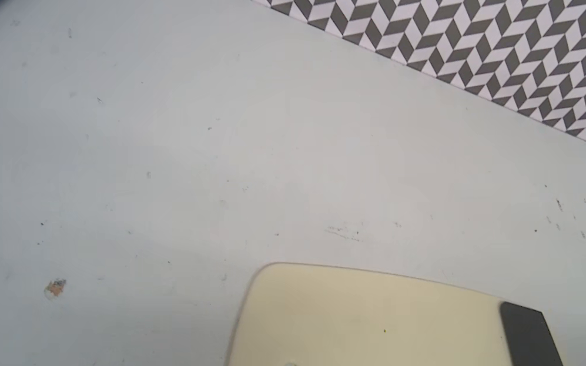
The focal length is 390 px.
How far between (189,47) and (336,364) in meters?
0.315

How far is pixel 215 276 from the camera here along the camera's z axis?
0.274 metres

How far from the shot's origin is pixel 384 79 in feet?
1.734

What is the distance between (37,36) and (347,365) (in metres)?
0.353

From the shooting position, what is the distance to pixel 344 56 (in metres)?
0.525

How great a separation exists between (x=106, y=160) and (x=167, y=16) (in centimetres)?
20.1

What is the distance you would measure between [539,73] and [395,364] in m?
0.502

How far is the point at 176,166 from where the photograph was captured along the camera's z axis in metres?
0.314

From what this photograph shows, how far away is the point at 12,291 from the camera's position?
0.225 meters

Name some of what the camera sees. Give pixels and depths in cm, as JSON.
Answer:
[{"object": "knife", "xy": [532, 362], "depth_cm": 33.1}]

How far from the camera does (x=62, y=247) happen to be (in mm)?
248

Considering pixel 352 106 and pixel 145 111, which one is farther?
pixel 352 106

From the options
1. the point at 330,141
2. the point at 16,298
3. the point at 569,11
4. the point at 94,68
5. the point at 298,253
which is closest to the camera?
the point at 16,298

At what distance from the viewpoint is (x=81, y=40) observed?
14.01 inches

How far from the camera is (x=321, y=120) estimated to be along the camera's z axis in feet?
1.388

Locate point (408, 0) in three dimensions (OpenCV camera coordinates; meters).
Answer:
(0.151, -0.222, 0.513)

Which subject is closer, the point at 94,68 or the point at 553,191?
the point at 94,68

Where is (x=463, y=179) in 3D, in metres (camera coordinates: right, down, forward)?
(0.201, -0.004, 0.460)
